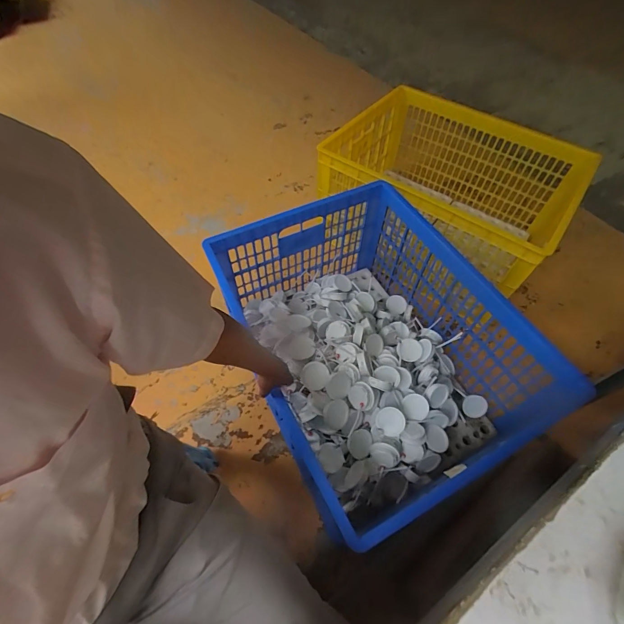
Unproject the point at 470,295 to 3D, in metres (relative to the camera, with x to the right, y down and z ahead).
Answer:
(0.445, -0.046, 0.987)

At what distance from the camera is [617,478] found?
367mm

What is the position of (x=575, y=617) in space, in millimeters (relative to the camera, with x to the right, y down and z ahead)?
(227, 263, 304)

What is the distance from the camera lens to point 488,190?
153.8 centimetres

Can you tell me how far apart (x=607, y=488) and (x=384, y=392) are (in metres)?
0.59

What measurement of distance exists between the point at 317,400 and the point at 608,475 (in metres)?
0.59

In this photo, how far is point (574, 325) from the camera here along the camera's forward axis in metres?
1.36

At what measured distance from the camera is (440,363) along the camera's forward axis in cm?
112.1

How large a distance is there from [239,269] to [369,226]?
0.49m

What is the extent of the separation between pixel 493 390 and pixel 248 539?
867mm

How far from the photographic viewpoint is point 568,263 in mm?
1484

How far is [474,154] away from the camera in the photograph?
1452 mm

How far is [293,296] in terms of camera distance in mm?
1278

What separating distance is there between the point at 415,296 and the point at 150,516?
104.4 centimetres

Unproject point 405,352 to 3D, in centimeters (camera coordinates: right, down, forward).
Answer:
(27.7, 12.1, 104.4)

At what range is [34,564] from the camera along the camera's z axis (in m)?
0.25

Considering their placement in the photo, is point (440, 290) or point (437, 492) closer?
point (437, 492)

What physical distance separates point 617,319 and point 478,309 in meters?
0.82

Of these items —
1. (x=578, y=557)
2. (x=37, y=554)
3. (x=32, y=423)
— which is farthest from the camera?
(x=578, y=557)

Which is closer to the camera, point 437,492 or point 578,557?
point 578,557

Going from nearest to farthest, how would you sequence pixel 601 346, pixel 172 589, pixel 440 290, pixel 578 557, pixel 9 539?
pixel 9 539, pixel 578 557, pixel 172 589, pixel 440 290, pixel 601 346

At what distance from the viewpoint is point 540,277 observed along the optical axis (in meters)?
1.43

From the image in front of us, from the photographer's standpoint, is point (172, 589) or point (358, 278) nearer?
point (172, 589)
